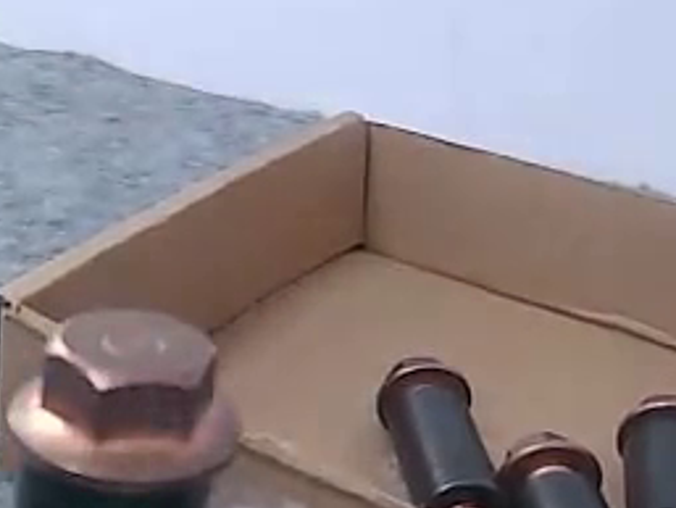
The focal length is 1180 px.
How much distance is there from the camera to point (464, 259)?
33.6cm

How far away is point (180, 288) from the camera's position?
0.27 metres

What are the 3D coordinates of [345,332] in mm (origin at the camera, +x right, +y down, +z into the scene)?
(2, 20, 304)

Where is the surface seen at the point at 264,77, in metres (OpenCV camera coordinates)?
(-0.029, -0.068, 0.463)

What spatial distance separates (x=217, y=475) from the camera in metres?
0.10

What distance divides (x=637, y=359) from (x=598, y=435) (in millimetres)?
40

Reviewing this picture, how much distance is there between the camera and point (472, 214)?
33.2 cm

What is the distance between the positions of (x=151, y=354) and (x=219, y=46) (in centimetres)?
37.8

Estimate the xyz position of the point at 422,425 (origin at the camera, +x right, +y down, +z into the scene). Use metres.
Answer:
(0.017, 0.035, 0.246)

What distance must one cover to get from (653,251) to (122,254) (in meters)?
0.14

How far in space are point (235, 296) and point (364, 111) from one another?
0.17 m

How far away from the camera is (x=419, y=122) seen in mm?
448

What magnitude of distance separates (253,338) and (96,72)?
21.7cm

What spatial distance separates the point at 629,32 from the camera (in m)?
0.41

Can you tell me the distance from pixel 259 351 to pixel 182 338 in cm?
18.8

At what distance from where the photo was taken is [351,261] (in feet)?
1.11

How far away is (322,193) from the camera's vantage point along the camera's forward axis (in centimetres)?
32.4

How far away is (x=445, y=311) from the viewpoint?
321 millimetres
